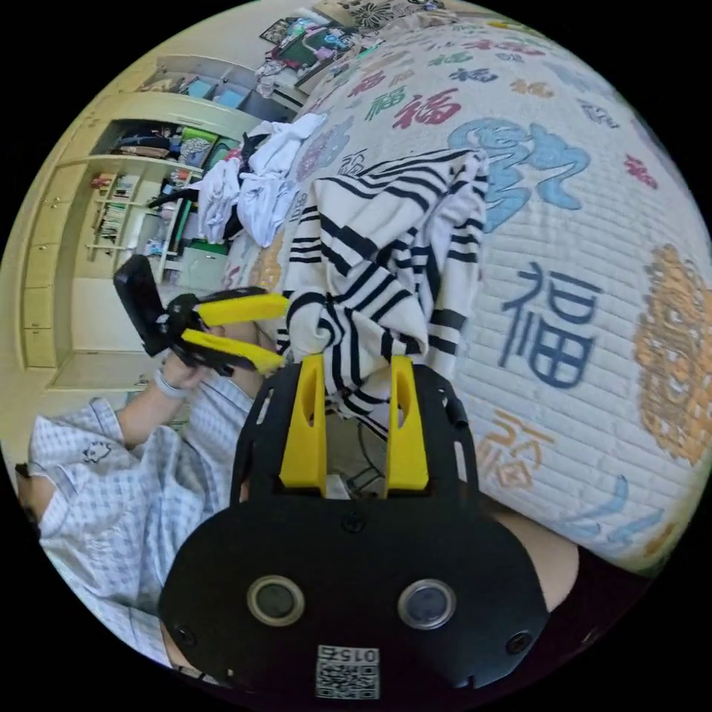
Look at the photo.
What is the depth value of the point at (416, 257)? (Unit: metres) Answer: I'd say 0.152 m.
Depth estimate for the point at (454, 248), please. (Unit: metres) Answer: Maybe 0.142 m.
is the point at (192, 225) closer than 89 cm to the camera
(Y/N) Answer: N
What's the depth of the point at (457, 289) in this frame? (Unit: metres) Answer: Estimated at 0.144 m.
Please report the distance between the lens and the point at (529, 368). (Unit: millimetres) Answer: The camera is 117 mm from the point at (529, 368).
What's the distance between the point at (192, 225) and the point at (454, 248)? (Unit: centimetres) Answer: It comes to 252.5 cm.
